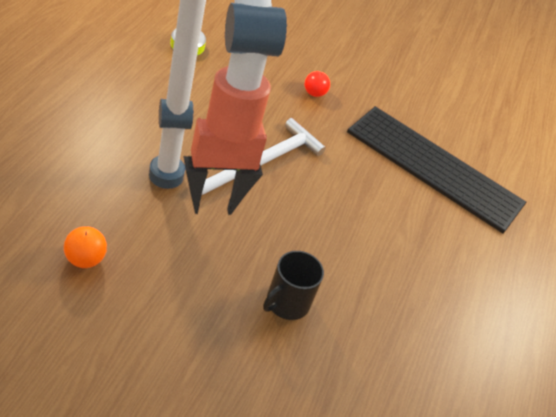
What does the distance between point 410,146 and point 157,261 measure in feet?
2.30

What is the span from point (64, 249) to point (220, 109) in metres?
0.59

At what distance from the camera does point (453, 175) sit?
1.79 metres

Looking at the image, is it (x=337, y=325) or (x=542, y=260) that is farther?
(x=542, y=260)

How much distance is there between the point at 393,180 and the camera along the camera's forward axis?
1.75 metres

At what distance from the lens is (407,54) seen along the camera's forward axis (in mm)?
2112

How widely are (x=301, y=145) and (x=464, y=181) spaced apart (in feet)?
1.28

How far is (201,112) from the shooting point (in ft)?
5.80

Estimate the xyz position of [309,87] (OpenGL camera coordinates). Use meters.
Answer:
(0.077, 0.295, -1.864)

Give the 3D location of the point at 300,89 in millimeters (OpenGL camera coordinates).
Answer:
(55, 297, -1905)

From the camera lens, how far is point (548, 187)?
1.86 meters

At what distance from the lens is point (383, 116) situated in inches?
73.82

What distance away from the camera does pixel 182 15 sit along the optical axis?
130.3 centimetres

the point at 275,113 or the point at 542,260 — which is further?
the point at 275,113

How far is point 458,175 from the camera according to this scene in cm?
178.9

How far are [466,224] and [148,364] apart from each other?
790mm

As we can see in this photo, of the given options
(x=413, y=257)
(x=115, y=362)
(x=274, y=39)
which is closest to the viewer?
(x=274, y=39)
